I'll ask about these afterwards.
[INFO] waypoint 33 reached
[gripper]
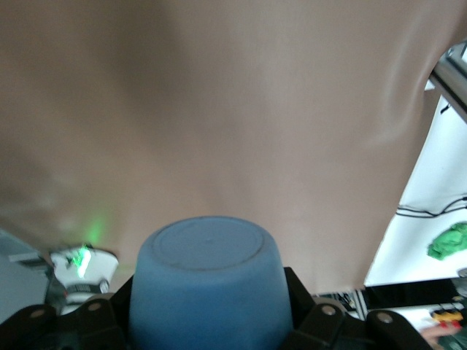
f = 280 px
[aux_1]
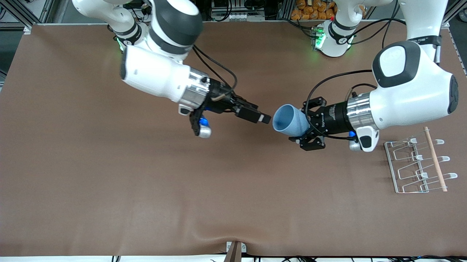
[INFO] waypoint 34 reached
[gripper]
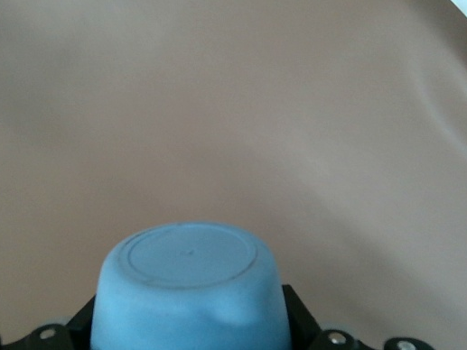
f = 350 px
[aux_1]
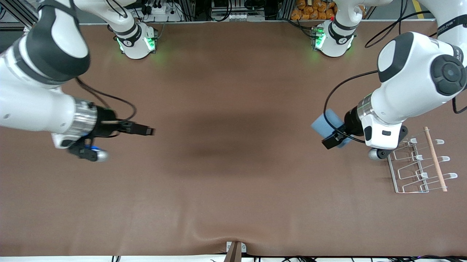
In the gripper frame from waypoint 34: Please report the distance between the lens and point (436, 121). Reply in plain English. Along the camera's viewing axis, point (436, 121) is 52.6 cm out.
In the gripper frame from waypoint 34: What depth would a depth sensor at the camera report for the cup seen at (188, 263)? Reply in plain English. Along the camera's viewing axis, the cup seen at (188, 263) is 11.1 cm out.
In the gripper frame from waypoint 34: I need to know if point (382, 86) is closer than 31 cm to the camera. No.
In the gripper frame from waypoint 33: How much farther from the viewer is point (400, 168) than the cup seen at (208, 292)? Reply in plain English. The distance from the camera to point (400, 168) exceeds that to the cup seen at (208, 292) by 59.7 cm.
